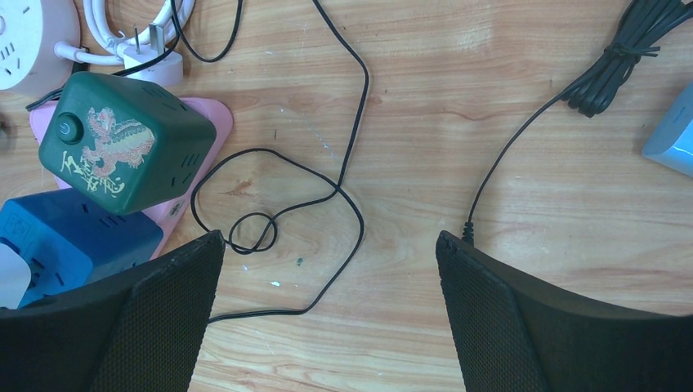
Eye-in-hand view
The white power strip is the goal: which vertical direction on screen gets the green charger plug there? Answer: up
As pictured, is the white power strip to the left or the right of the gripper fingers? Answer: left
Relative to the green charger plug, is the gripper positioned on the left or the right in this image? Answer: right
